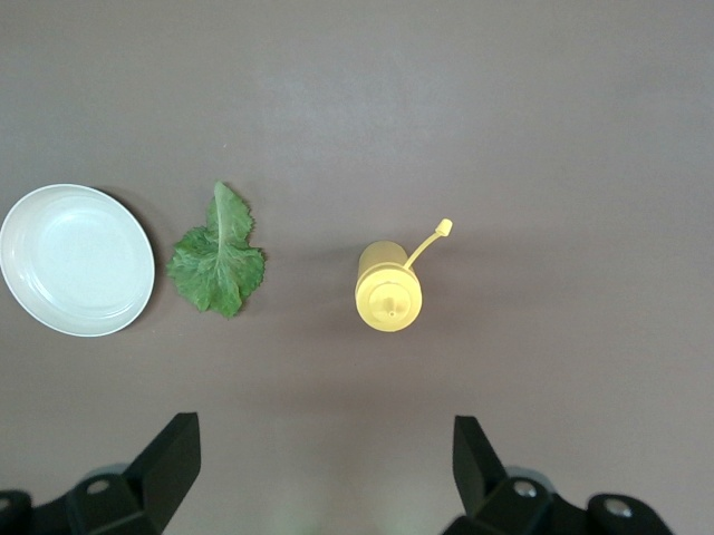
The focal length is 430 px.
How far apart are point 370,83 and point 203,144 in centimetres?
21.9

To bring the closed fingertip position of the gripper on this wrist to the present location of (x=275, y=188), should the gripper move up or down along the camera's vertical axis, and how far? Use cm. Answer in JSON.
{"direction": "up", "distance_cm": 16.1}

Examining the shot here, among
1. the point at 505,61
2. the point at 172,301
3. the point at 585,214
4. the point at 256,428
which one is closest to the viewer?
the point at 505,61

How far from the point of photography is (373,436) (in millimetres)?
617

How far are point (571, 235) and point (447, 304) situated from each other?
179mm

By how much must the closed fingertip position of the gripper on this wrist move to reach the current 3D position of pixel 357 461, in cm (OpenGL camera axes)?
(0.8, -22.2, -46.4)

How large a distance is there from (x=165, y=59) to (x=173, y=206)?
0.176 m

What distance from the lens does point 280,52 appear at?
0.508 m

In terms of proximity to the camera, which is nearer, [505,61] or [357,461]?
[505,61]

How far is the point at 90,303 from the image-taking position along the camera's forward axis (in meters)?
0.579

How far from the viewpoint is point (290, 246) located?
1.840 feet

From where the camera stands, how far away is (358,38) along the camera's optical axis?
1.650ft

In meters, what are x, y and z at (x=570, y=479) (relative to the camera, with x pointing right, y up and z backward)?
(0.308, -0.308, -0.625)

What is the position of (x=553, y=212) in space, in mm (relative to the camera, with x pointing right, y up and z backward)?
(244, 72, -541)

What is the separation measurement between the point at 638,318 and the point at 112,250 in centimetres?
70.2

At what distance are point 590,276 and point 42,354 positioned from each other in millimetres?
756

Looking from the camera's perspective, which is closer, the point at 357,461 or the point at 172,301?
the point at 172,301

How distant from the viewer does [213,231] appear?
0.549m

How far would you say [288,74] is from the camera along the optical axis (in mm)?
514

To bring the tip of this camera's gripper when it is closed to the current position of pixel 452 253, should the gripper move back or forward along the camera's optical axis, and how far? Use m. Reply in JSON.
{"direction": "forward", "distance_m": 0.392}

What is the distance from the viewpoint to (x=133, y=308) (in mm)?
568

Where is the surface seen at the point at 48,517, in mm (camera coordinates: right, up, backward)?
(-74, -59, -102)

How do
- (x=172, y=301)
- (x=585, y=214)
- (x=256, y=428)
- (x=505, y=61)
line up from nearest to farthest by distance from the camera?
(x=505, y=61) < (x=585, y=214) < (x=172, y=301) < (x=256, y=428)

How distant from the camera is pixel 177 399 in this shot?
613 millimetres

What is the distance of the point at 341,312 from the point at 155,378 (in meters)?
0.283

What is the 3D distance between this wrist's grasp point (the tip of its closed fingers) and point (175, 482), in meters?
0.057
